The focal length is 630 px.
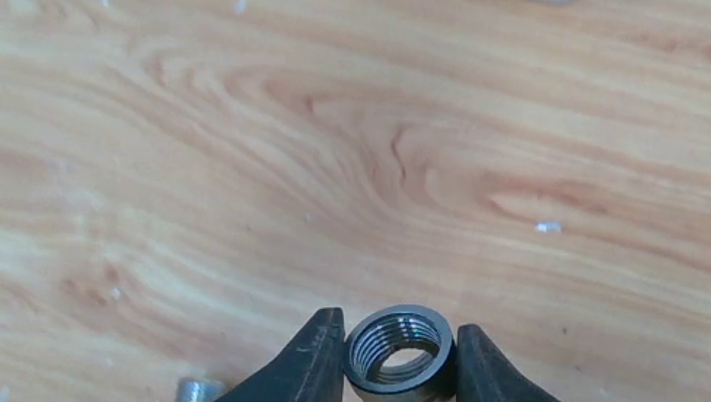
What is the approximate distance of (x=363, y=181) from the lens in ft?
0.854

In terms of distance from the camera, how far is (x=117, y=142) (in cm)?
28.4

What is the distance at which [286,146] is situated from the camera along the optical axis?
0.270 metres

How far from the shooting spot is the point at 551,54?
0.261m

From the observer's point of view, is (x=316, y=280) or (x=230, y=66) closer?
(x=316, y=280)

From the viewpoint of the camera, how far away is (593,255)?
0.776 feet

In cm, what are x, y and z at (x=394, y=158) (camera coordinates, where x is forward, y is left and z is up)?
(26.1, -1.6, 1.7)

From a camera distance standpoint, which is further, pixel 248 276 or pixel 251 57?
pixel 251 57

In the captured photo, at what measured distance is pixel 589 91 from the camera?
0.254 m

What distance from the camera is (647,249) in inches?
9.20

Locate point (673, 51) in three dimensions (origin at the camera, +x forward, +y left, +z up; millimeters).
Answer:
(252, -130, 61)

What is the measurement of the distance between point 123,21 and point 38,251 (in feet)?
0.357

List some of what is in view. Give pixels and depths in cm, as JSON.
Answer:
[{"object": "stubby grey metal fitting", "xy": [407, 392], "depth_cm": 13.1}]

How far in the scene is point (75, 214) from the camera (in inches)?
10.95

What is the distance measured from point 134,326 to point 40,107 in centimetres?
11.1

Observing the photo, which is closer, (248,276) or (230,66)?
(248,276)

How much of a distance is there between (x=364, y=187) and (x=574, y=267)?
0.089m

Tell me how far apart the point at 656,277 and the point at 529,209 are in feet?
0.180
